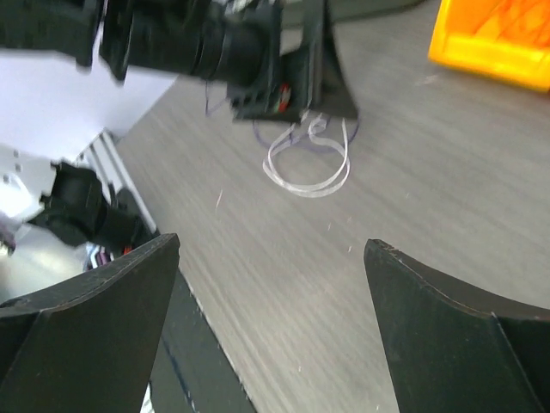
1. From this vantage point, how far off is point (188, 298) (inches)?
16.2
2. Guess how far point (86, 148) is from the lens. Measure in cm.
70.5
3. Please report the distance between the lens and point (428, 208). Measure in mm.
319
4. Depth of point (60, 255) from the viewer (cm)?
59.3
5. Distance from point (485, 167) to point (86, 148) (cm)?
72.1
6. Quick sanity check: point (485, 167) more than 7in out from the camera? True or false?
True.
